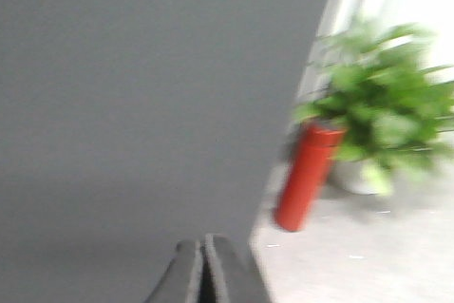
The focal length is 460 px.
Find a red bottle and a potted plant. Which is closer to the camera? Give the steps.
Red bottle: pixel (321, 137), depth: about 79.0 cm
Potted plant: pixel (395, 105), depth: about 91.2 cm
Compare the depths: 79.0 < 91.2
Closer: red bottle
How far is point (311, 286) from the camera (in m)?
0.792
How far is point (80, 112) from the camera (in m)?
0.425
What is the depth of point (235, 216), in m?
0.530
